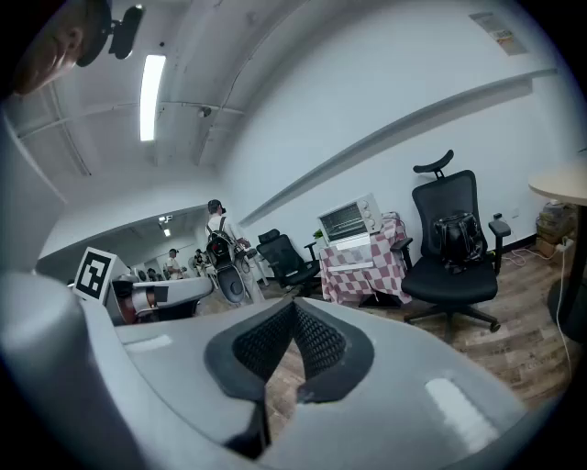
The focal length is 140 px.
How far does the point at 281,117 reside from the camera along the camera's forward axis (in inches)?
57.36

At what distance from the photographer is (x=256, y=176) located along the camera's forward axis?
81.77 inches

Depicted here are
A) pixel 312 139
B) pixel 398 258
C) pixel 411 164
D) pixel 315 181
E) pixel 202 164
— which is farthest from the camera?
pixel 202 164

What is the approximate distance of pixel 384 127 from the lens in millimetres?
880

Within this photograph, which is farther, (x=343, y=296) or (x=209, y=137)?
(x=209, y=137)

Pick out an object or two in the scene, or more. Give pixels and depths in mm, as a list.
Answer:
- toaster oven [348,220]: 934 mm

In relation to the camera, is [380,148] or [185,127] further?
[185,127]

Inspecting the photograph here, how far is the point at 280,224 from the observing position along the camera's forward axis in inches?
88.47

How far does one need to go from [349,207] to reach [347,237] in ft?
0.731

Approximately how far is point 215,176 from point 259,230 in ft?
5.978

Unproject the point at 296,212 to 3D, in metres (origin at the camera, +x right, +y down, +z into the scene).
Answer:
(0.040, -0.279, 1.955)

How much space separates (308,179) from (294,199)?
14.13 inches

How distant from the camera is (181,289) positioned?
13.2 centimetres

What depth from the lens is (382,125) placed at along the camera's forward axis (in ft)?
2.873

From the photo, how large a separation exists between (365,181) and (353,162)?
0.234 meters

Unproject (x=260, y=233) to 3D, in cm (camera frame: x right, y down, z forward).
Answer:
(-64.7, 2.9, 268.2)

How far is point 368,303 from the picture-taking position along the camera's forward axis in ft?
3.776

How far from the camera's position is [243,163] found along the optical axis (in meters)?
2.199
